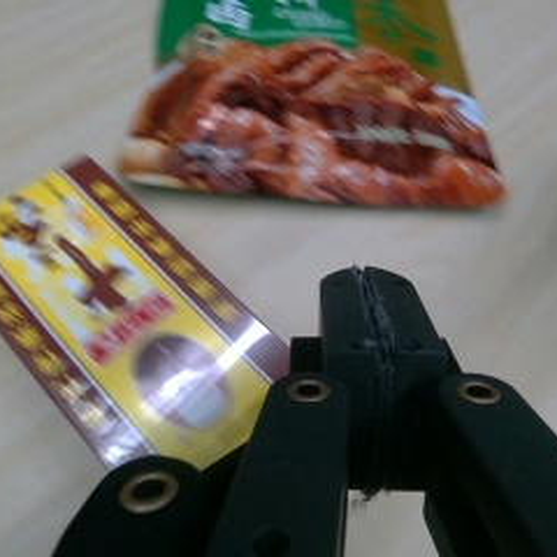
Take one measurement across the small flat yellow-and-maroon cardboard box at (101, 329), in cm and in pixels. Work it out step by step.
Physical size ≈ 5.7 cm
Endpoints: (41, 379), (192, 256)
Size in the image = √((192 − 41)² + (379 − 256)²) = 195 px
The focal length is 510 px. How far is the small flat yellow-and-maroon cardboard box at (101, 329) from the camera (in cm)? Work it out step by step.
Depth = focal length × physical size / size in the image = 510 × 5.7 / 195 = 14.9 cm
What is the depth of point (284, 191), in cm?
20.5
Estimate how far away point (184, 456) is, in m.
0.134
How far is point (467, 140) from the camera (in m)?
0.232
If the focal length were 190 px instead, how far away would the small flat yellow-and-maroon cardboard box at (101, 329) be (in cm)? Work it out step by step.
Depth = focal length × physical size / size in the image = 190 × 5.7 / 195 = 5.6 cm
